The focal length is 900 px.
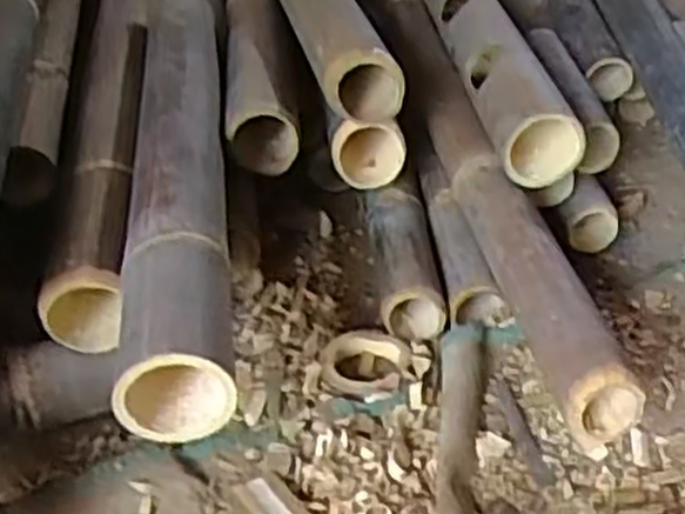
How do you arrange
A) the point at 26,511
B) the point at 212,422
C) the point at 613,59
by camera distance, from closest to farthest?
the point at 212,422
the point at 26,511
the point at 613,59

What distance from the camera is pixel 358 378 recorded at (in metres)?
0.731

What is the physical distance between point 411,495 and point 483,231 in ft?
0.771

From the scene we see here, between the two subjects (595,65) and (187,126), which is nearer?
(187,126)

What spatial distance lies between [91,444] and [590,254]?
0.483 meters

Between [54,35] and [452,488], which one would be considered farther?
[54,35]

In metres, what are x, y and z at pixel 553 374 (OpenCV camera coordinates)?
(0.151, 0.084, 0.631)

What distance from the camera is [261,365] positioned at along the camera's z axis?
2.488 ft

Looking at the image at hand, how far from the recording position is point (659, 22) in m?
0.969

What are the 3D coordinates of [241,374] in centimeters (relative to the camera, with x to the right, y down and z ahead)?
(-8.0, 9.6, 76.1)

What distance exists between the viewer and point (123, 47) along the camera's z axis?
960 millimetres

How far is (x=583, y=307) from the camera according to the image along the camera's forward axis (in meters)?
0.643

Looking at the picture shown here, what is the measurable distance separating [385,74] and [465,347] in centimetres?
24.8

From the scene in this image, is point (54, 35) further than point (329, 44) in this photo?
Yes

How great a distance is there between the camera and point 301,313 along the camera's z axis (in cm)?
81.1

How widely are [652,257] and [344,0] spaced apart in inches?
16.05

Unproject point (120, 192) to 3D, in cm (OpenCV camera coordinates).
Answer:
(-17.3, -5.2, 74.9)

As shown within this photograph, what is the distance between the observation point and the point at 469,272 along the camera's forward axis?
2.526 ft

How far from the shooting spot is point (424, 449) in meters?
0.674

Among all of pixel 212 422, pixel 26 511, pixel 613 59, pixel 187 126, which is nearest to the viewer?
pixel 212 422

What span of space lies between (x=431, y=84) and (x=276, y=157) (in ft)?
0.724

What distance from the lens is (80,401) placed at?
686mm

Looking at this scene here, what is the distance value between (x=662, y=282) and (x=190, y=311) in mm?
486
